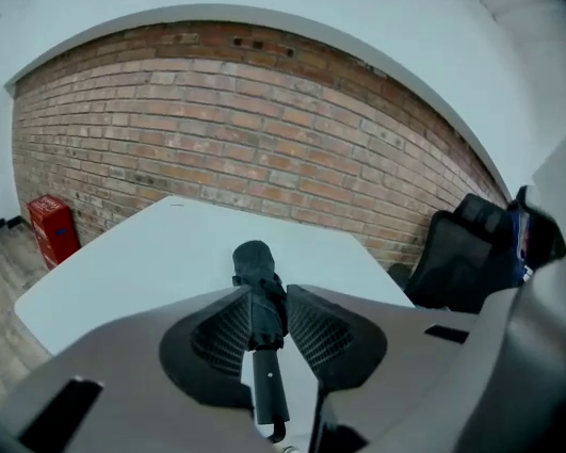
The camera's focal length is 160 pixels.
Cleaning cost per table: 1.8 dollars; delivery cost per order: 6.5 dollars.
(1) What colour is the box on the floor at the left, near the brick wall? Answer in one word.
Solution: Red
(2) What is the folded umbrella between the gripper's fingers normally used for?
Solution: It is normally used to keep rain or sun off a person.
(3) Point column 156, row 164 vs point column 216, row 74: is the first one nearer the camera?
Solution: nope
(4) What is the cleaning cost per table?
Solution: The cleaning cost per table is 1.8 dollars.
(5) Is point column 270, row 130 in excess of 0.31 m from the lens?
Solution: yep
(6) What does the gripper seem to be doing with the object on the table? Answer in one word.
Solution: Grasping
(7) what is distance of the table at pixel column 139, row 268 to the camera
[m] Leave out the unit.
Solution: 0.235
